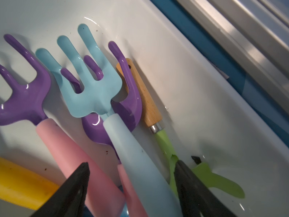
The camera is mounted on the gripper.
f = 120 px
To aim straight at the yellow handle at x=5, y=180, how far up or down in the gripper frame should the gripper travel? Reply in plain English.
In the tool frame, the up-or-down offset from the tool line to the yellow handle at x=5, y=180 is 1.4 centimeters down.
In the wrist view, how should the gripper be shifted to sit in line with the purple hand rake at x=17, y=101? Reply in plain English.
Pointing the fingers straight at the purple hand rake at x=17, y=101 calls for a shift of 11.5 centimeters to the left and 3.5 centimeters up.
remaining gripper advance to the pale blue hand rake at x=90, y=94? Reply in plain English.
Looking down the gripper's axis, the fingertips are behind the pale blue hand rake at x=90, y=94 by 5.9 centimeters.
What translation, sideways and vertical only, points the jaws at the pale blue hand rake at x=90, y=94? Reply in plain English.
The planar move that aligns the end effector with the pale blue hand rake at x=90, y=94 is 4.1 centimeters to the left and 3.9 centimeters up.
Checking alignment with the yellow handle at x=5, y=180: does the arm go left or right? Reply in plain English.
To center on the yellow handle at x=5, y=180, the arm must translate left.
